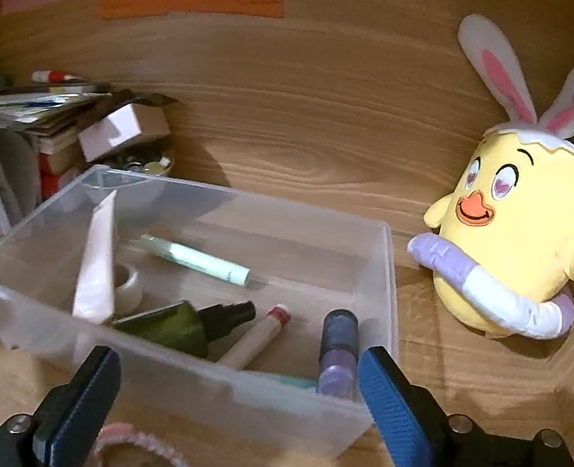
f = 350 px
In the comparison between the spot at pixel 359,241 and the red-capped stick seen at 258,334, the closer to the camera is the red-capped stick seen at 258,334.
Checking the yellow plush chick seen at 521,237 against the pale green stick seen at 198,258, the farther from the camera turns out to be the pale green stick.
Seen from the camera, the purple bottle seen at 337,349 lies at a depth of 21.2 centimetres.
In camera coordinates, the dark green bottle seen at 180,324 has a depth of 19.2 centimetres.
In this image, the depth of the white tube seen at 98,264 is roughly 22.8 centimetres.
